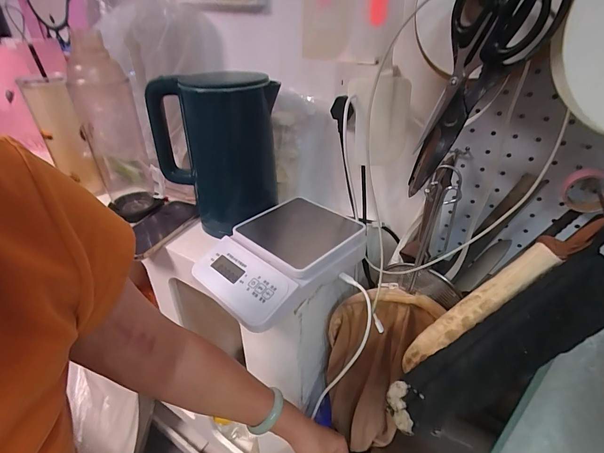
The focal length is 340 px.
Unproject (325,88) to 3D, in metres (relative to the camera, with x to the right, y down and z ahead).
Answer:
(0.043, -0.253, 0.612)

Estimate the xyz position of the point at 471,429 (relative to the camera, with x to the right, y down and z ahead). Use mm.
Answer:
(297, 355, 587)

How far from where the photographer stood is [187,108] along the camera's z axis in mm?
484

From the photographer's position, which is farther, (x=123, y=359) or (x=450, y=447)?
(x=450, y=447)

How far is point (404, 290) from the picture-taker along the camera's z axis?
17.33 inches

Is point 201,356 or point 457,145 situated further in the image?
point 457,145

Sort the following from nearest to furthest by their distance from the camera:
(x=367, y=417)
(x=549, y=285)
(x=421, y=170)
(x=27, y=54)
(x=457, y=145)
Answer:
(x=549, y=285), (x=421, y=170), (x=457, y=145), (x=367, y=417), (x=27, y=54)

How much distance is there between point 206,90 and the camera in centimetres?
44.1

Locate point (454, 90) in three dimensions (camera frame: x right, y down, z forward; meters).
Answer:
(0.134, -0.119, 0.295)

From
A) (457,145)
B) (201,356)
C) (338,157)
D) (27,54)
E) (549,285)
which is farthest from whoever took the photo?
(27,54)

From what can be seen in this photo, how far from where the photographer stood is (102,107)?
0.582m

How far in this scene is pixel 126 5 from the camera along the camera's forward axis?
59.6 cm

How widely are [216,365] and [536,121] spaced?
0.485 m

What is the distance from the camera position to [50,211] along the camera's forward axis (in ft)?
0.629

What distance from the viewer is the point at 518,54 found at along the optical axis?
10.09 inches

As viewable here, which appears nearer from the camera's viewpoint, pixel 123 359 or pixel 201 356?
pixel 123 359

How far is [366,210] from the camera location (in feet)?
1.946

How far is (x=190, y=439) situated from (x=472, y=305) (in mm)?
1293

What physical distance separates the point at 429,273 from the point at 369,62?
313mm

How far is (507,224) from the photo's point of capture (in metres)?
0.474

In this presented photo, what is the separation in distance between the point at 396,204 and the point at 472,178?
13.3 centimetres

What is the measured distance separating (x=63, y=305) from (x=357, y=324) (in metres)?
0.375

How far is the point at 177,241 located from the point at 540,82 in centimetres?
54.6
